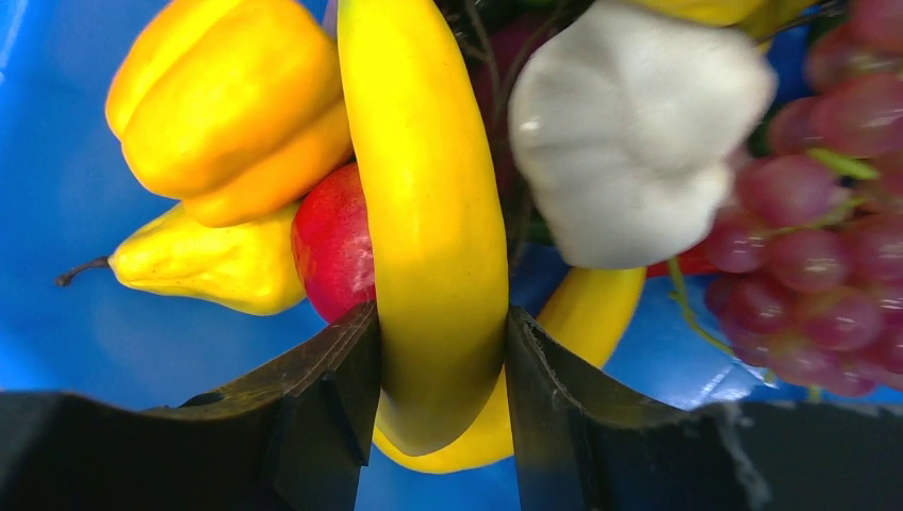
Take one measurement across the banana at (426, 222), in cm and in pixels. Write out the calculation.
Real size ≈ 3.4 cm
Edges: (370, 228), (500, 215)
Size in pixels = √((500 − 370)² + (228 − 215)²) = 131 px
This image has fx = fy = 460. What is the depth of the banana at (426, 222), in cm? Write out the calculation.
Distance from the camera = focal length × real size ÷ size in pixels = 460 × 3.4 ÷ 131 = 11.9 cm
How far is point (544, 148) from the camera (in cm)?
12.0
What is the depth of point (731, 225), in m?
0.132
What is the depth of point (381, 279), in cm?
12.4
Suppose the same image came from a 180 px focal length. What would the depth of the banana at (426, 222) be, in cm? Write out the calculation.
Distance from the camera = focal length × real size ÷ size in pixels = 180 × 3.4 ÷ 131 = 4.7 cm
